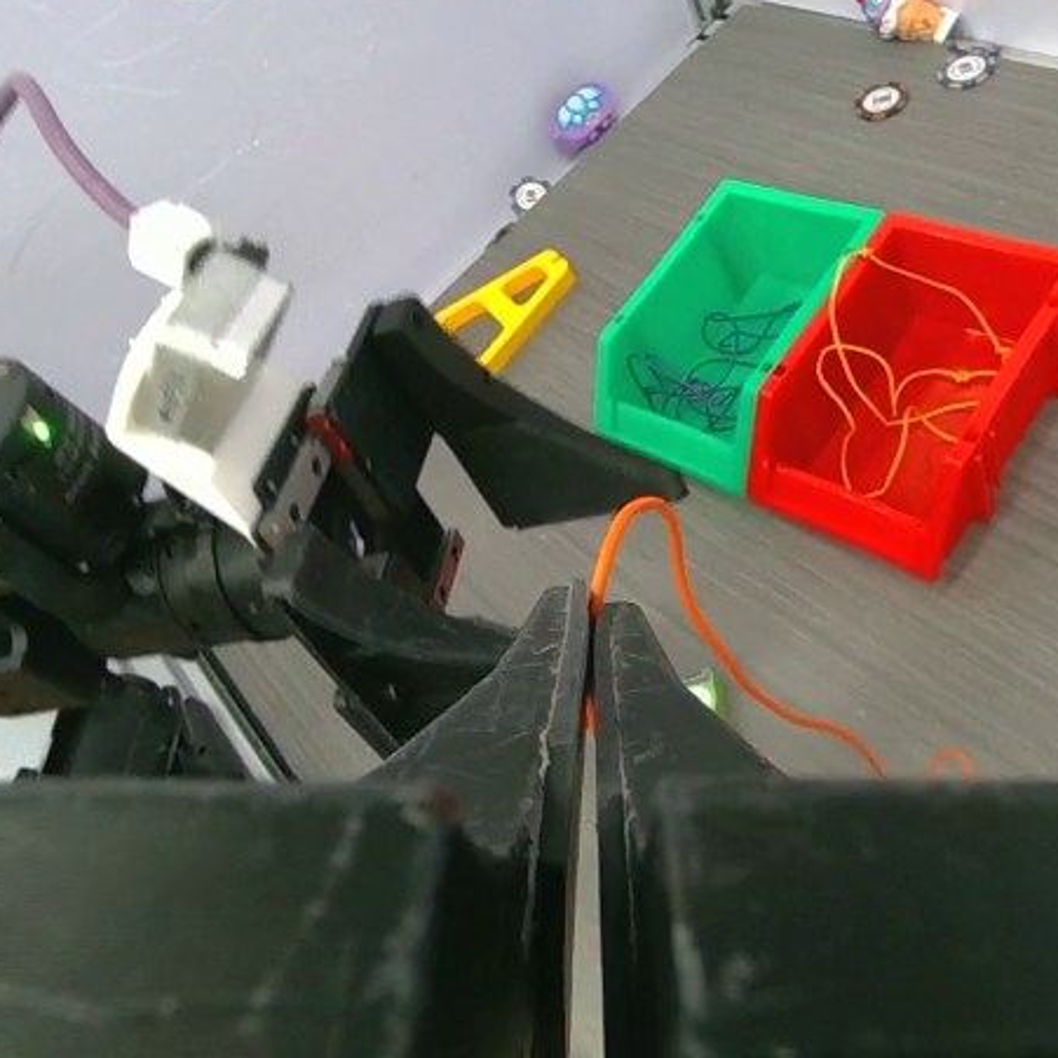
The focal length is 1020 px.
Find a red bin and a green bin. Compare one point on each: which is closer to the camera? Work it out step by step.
Red bin: at (918, 376), depth ≈ 60.8 cm
Green bin: at (697, 336), depth ≈ 67.7 cm
Depths: 60.8 < 67.7
Closer to the camera: red bin
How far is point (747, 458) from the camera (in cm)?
57.1
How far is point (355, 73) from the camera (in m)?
0.789
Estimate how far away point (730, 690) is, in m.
0.552
